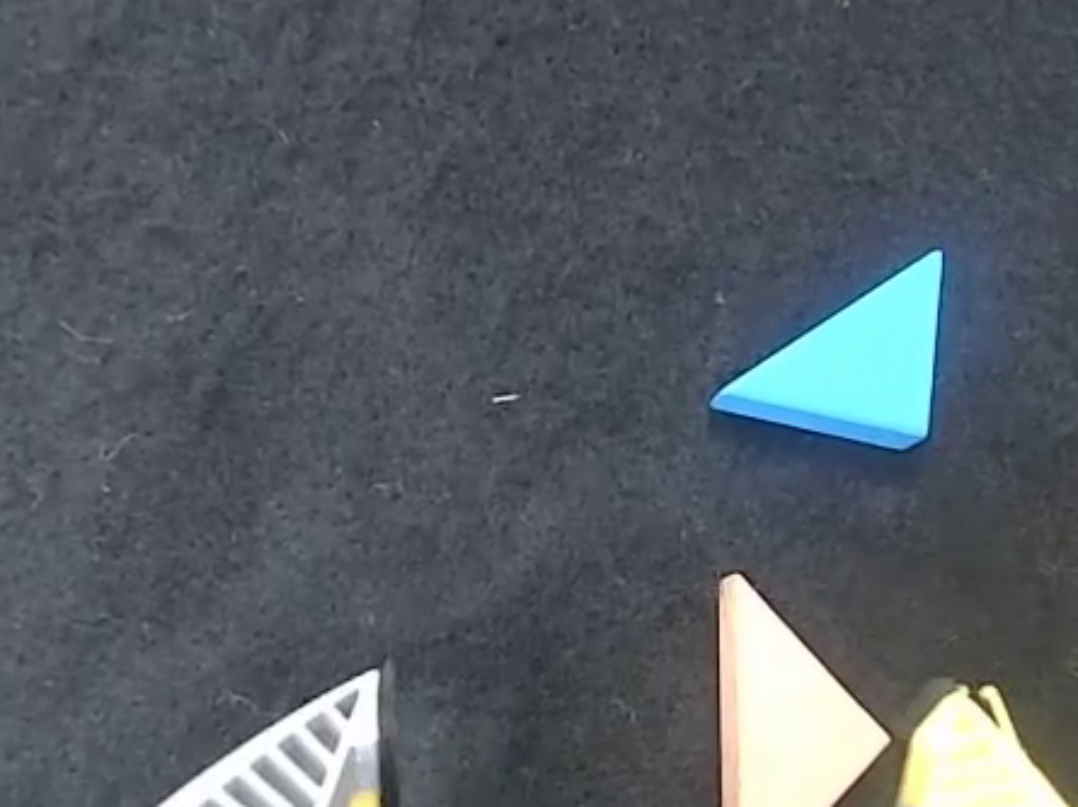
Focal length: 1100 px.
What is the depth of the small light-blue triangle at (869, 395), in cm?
17.7
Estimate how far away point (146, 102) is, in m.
0.177
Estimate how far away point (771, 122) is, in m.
0.191
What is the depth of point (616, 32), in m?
0.190
